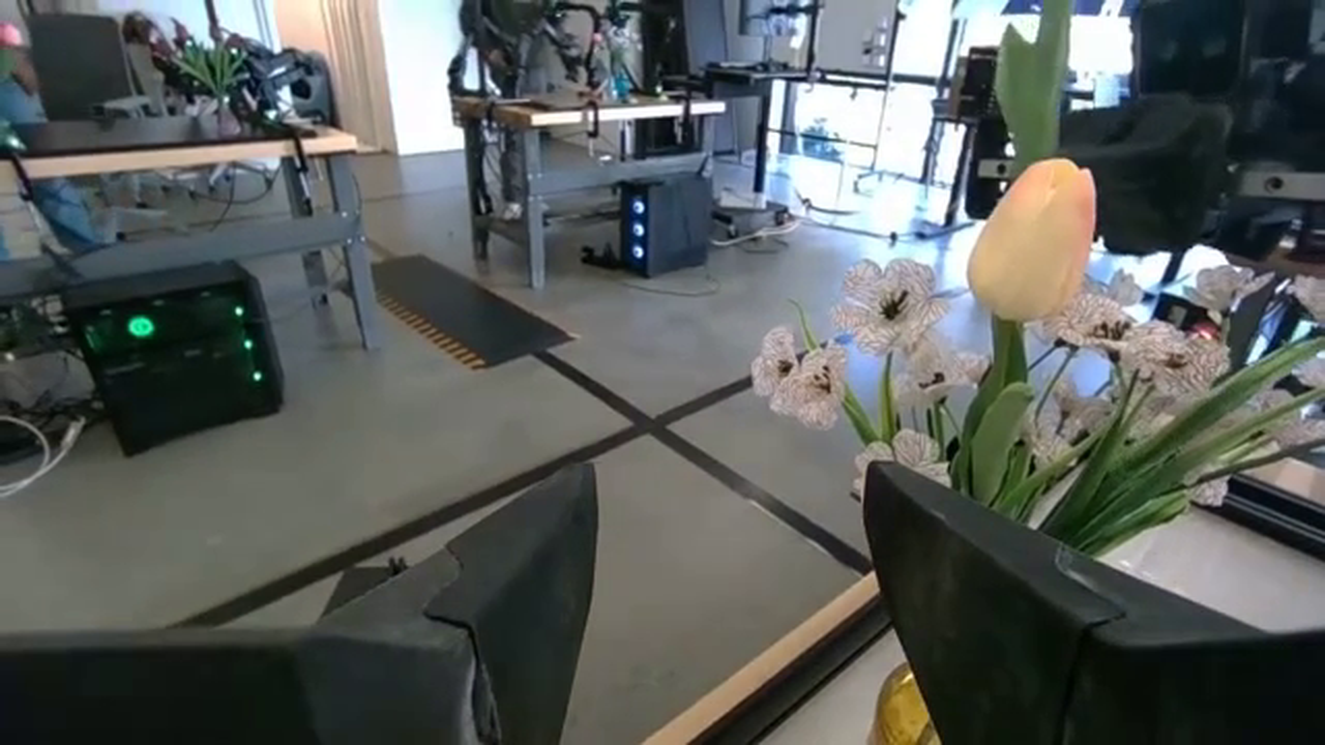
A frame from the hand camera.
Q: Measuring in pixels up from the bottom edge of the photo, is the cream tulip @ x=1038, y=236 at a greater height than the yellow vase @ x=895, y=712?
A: Yes
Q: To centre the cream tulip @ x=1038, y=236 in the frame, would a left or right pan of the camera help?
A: Right
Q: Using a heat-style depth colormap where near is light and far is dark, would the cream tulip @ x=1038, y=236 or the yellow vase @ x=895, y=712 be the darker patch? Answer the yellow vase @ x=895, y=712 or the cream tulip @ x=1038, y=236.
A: The yellow vase
